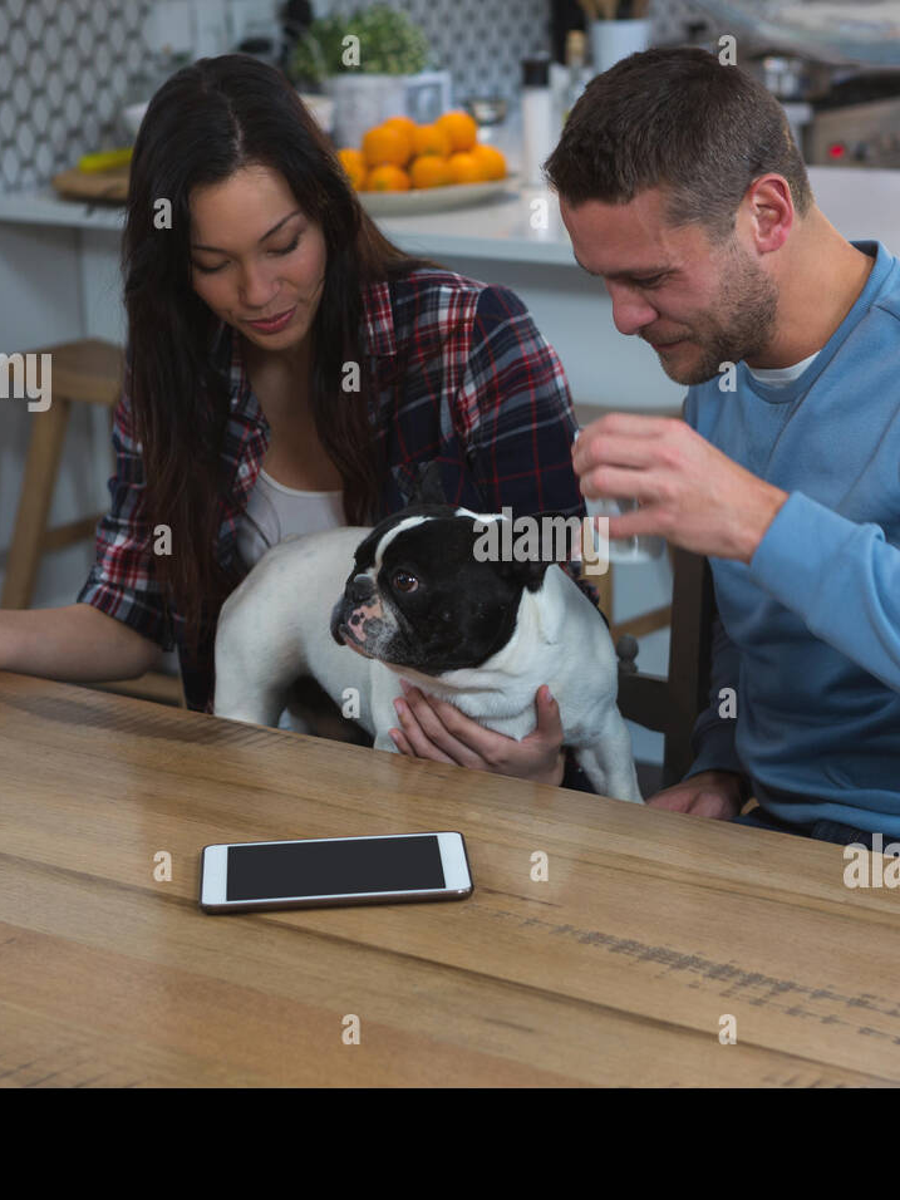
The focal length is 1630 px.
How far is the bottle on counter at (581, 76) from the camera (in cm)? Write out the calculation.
Opposite edges: (573, 30), (569, 113)
True size across the line of sight ~ 16.0 cm
Size in the image = sqrt((573 - 569)**2 + (113 - 30)**2) = 83 px
Depth = focal length * true size / size in the image = 1630 * 16.0 / 83 = 314.2 cm
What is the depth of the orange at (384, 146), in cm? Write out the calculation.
Opposite edges: (360, 147), (413, 147)
True size across the line of sight ~ 9.2 cm
Size in the image = 413 - 360 = 53 px
Depth = focal length * true size / size in the image = 1630 * 9.2 / 53 = 282.9 cm
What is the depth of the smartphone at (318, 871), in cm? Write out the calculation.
Opposite edges: (200, 880), (469, 864)
True size across the line of sight ~ 16.6 cm
Size in the image = sqrt((469 - 200)**2 + (880 - 864)**2) = 269 px
Depth = focal length * true size / size in the image = 1630 * 16.6 / 269 = 100.6 cm
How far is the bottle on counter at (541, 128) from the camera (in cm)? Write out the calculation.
Opposite edges: (537, 57), (540, 187)
True size across the line of sight ~ 23.8 cm
Size in the image = sqrt((540 - 537)**2 + (187 - 57)**2) = 130 px
Depth = focal length * true size / size in the image = 1630 * 23.8 / 130 = 298.4 cm
